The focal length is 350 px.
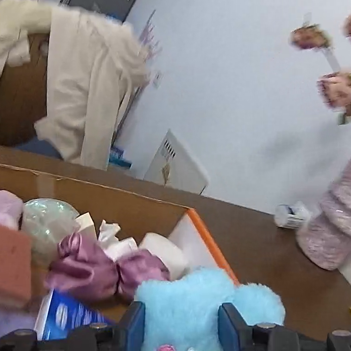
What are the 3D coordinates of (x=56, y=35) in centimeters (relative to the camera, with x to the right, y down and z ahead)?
(-32.5, -39.5, 86.1)

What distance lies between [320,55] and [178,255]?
2.573 feet

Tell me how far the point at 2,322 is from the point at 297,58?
1011mm

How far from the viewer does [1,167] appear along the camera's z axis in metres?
0.310

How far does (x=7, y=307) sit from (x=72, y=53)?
813 millimetres

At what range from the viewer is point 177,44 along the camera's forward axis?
1.682m

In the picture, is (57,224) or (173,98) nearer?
(57,224)

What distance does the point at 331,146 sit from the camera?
0.799 metres

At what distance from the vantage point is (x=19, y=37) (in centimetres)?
81.8

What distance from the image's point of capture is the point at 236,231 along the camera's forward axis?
0.595m

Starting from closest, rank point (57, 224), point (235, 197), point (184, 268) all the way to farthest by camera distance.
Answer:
1. point (57, 224)
2. point (184, 268)
3. point (235, 197)

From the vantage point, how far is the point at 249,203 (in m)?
0.999

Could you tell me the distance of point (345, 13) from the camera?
83.5 cm

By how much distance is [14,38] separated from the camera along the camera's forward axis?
2.647 feet

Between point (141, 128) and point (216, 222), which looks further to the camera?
point (141, 128)

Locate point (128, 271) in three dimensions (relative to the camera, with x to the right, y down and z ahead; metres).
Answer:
(-0.043, 0.085, 0.299)

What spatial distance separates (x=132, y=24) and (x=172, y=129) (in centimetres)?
135.9

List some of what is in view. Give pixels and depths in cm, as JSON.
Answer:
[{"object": "blue plush toy", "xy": [190, 310], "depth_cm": 13.7}]
